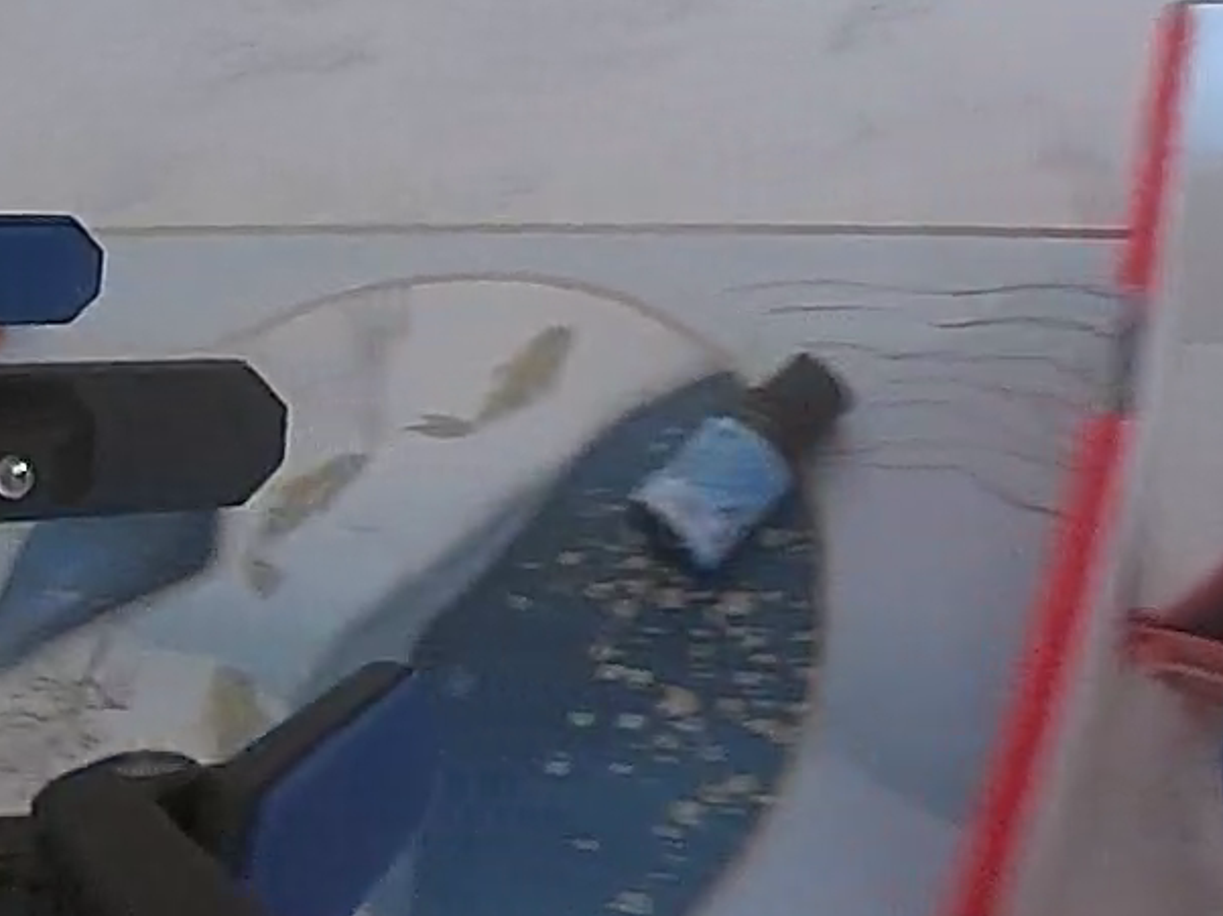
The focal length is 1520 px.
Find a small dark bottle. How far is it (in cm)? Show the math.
Pixel: (738, 466)
Edge pixels: (662, 548), (832, 371)
Size in the image = √((832 − 662)² + (548 − 371)²) = 245 px
Real size ≈ 6.1 cm
Distance = focal length × real size / size in the image = 1520 × 6.1 / 245 = 37.8 cm
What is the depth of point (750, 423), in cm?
37.0
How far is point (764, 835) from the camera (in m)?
0.319
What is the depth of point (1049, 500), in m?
0.368
